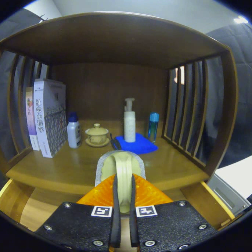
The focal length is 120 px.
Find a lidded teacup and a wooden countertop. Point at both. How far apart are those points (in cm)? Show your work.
Lidded teacup: pixel (97, 135), depth ≈ 37.9 cm
Wooden countertop: pixel (61, 167), depth ≈ 26.9 cm
Difference in the image plane ≈ 12.0 cm
Depth difference = 37.9 − 26.9 = 11.0 cm
Total distance = √(difference in the image plane² + depth difference²) = √(12.0² + 11.0²) = 16.3 cm
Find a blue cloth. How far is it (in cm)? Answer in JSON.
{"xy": [138, 144], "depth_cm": 39.9}
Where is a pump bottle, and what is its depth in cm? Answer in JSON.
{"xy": [129, 121], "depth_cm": 42.7}
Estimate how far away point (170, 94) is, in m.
0.472
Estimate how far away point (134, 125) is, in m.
0.439
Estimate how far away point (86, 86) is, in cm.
45.3
